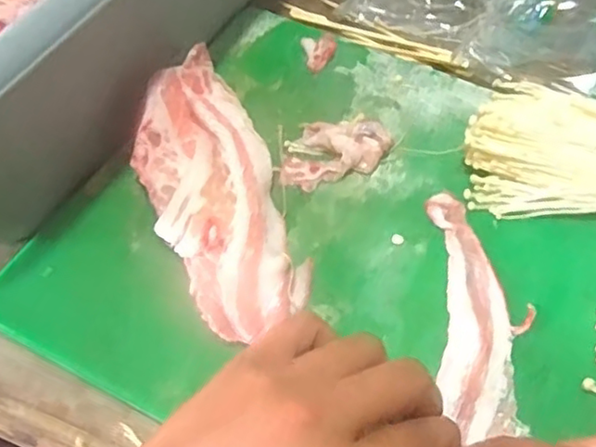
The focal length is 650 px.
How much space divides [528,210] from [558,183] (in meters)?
0.024

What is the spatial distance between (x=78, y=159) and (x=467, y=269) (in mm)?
246

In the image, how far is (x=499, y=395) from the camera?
32.6cm

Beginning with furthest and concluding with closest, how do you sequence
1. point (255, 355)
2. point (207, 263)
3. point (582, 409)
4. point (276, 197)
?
point (276, 197) → point (207, 263) → point (582, 409) → point (255, 355)

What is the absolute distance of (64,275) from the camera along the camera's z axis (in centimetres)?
37.6

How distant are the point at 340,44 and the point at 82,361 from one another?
28.6 centimetres

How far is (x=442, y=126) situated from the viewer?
0.436m

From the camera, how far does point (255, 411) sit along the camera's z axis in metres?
0.254

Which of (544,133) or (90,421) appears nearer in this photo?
(90,421)

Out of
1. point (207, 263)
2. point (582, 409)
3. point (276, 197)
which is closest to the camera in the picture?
point (582, 409)

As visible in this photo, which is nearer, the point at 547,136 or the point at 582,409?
the point at 582,409

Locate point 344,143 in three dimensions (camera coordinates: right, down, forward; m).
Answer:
(0.030, -0.051, 0.411)

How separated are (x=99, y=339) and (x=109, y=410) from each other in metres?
0.038

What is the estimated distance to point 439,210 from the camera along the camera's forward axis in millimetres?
391

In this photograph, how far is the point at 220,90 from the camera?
43.3cm

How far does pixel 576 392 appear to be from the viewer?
0.325 meters

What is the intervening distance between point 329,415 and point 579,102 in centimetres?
26.7

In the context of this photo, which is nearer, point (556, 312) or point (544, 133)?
point (556, 312)

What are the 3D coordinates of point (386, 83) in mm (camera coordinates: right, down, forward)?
(64, -100, 460)

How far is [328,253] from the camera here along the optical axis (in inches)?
15.02

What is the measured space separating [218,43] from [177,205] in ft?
0.541

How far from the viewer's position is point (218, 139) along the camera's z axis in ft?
1.294

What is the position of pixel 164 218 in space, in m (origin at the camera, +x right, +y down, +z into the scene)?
(-0.077, -0.003, 0.379)
